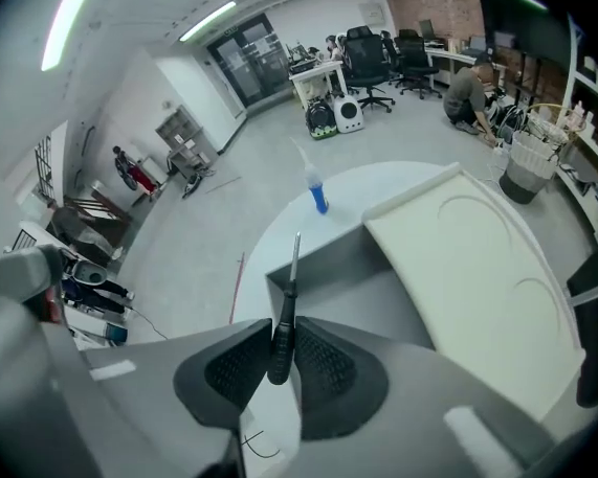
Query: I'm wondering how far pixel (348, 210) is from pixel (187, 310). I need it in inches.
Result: 60.9 in
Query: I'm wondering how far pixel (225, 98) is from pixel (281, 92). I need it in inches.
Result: 63.9 in
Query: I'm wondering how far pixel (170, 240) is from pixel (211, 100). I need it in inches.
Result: 129.9 in
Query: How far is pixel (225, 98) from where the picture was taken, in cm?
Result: 310.4 cm
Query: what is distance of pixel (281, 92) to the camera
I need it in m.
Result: 3.656 m
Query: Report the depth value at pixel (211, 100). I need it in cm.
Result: 263.1 cm
